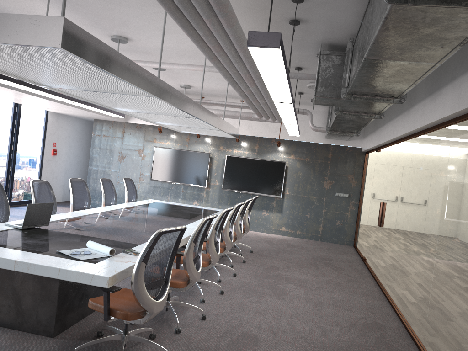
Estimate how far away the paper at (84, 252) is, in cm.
366.1
